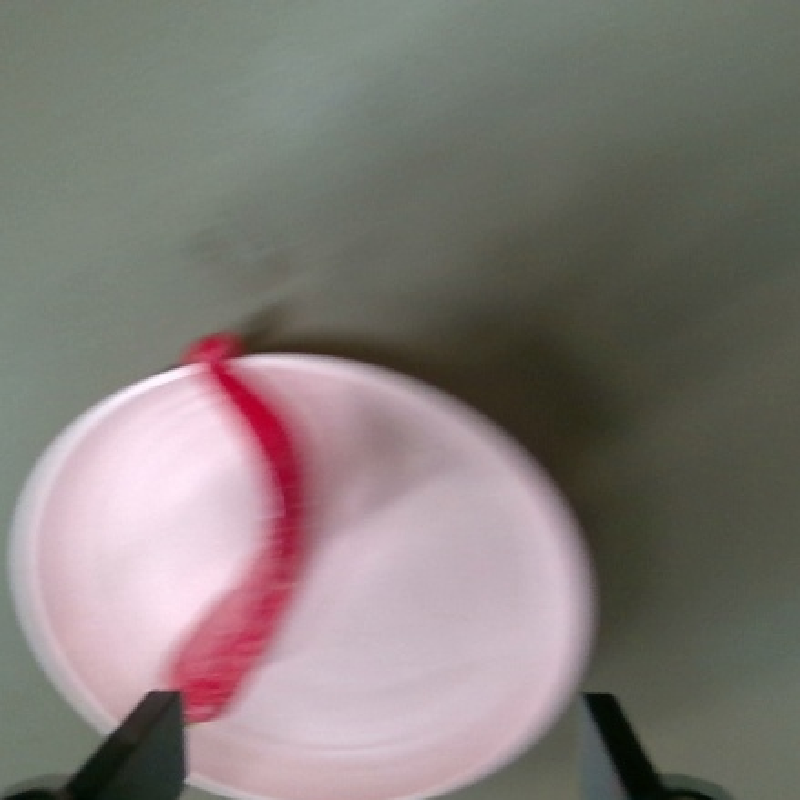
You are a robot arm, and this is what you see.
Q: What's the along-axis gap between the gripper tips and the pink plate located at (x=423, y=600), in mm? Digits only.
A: 113
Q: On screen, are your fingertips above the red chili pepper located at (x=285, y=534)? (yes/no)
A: no
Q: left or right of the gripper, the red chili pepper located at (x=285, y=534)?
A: left
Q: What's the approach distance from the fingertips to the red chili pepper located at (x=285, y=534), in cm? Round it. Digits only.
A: 10
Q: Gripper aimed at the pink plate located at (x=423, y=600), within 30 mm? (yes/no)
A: yes
